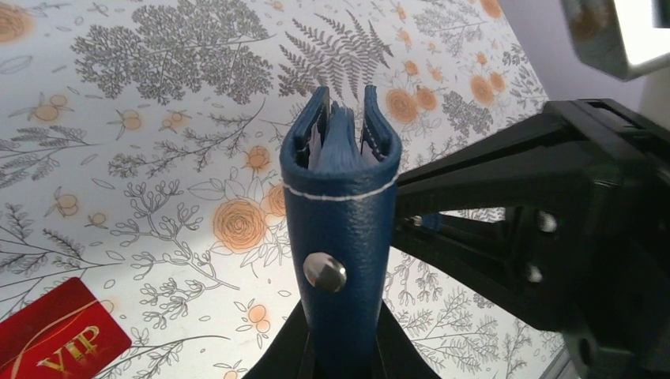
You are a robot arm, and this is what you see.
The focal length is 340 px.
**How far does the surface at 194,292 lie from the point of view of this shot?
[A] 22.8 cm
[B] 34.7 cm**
[A]

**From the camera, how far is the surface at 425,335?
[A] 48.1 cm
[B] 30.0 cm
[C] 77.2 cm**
[B]

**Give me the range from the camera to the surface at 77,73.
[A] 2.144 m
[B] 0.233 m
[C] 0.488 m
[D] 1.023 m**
[B]

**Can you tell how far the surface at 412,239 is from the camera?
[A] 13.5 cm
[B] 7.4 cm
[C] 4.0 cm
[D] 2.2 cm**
[A]

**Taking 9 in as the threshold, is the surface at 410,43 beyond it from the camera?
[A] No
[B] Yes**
[B]

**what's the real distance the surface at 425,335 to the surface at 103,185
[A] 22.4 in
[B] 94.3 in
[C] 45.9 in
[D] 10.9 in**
[D]

